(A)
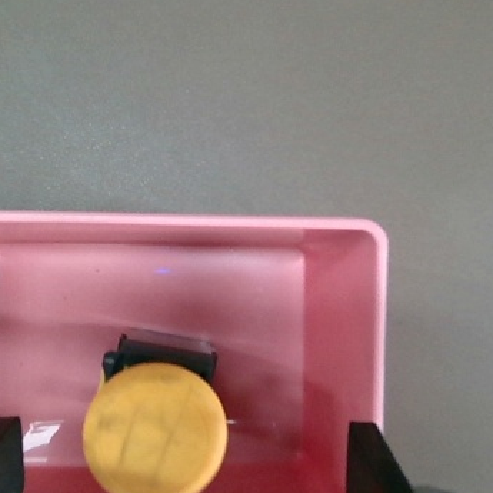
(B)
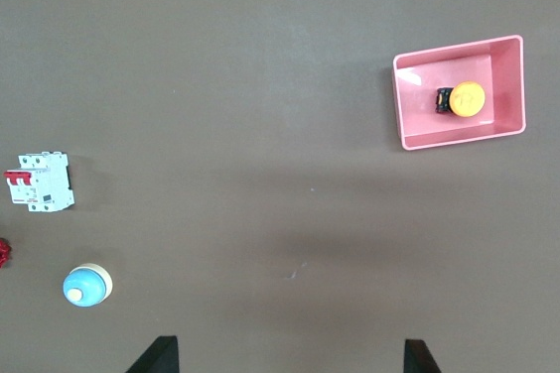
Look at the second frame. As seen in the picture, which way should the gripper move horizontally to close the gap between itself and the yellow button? right
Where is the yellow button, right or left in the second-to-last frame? left
